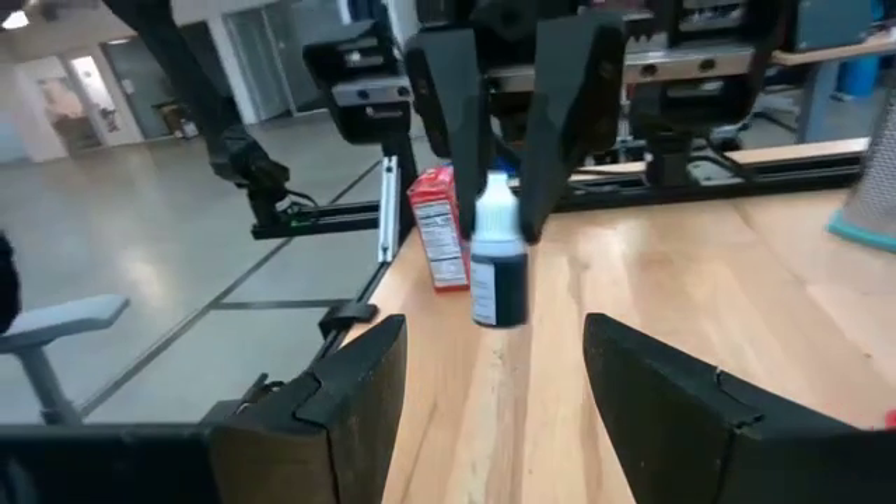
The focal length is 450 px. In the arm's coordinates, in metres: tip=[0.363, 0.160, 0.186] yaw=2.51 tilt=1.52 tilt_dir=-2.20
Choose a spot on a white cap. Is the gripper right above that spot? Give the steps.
White cap: pixel (497, 213)
Spot straight below the gripper: below the picture
Error right in the picture ≈ 0.008 m
Error up in the picture ≈ 0.042 m
Picture right, in the arm's axes = (cos(yaw), sin(yaw)) = (cos(2.51), sin(2.51)) = (-0.807, 0.590)
Picture up, in the arm's axes = (-sin(yaw), cos(yaw)) = (-0.590, -0.807)
Move = error right × picture right + error up × picture up = 0.008 × (-0.807, 0.590) + 0.042 × (-0.590, -0.807) = (-0.031, -0.029) m
Target = tip + move = (0.363, 0.160) + (-0.031, -0.029) = (0.332, 0.131) m
Length of the move = √((-0.031)² + (-0.029)²) = 0.042 m
Lined up (within 0.02 m)? 0.042 ≥ 0.02, so no
